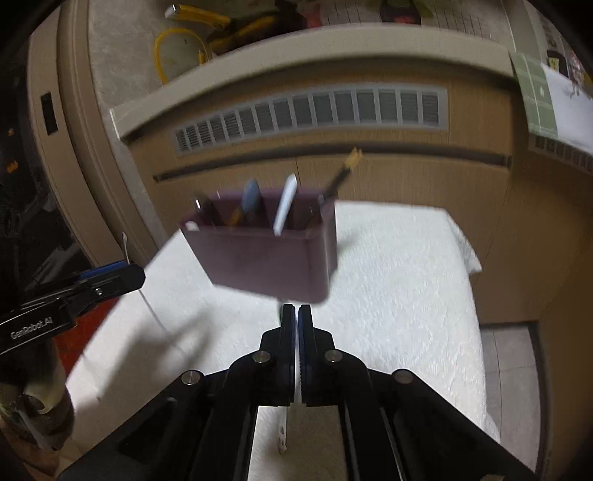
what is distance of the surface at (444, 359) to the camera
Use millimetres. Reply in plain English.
The estimated depth of the surface at (444, 359) from the camera is 173 millimetres.
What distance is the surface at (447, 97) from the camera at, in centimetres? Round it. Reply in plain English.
The estimated depth of the surface at (447, 97) from the camera is 25 centimetres.
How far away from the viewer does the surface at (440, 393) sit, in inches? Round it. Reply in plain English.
Seen from the camera, the surface at (440, 393) lies at a depth of 6 inches.
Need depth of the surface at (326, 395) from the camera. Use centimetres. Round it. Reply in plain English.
From the viewpoint of this photo, the surface at (326, 395) is 6 centimetres away.
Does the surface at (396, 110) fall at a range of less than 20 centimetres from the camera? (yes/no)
No.
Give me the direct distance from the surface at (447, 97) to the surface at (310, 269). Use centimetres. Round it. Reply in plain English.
Taking depth into account, the surface at (447, 97) and the surface at (310, 269) are 36 centimetres apart.
